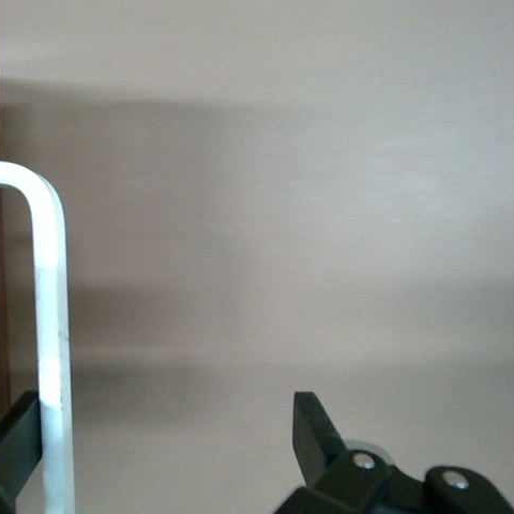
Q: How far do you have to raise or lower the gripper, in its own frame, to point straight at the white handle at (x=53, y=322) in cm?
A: 4.5 cm up
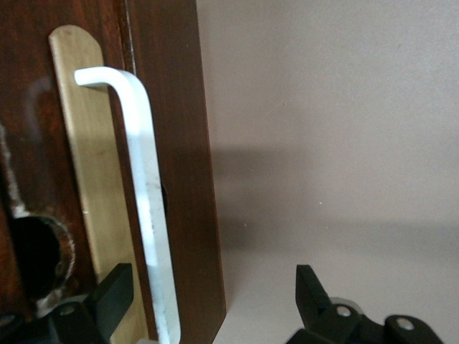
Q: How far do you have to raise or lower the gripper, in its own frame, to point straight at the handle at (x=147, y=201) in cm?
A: 5.2 cm up
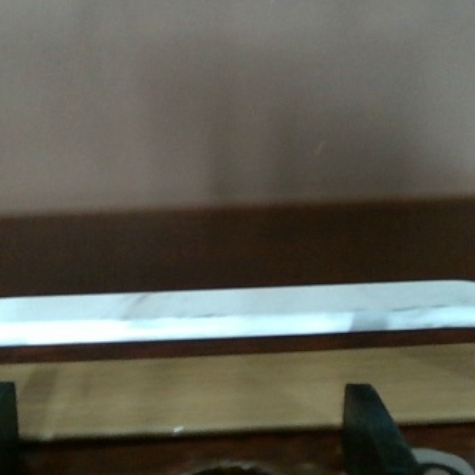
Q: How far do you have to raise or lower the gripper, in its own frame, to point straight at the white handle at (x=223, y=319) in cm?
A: 3.4 cm up
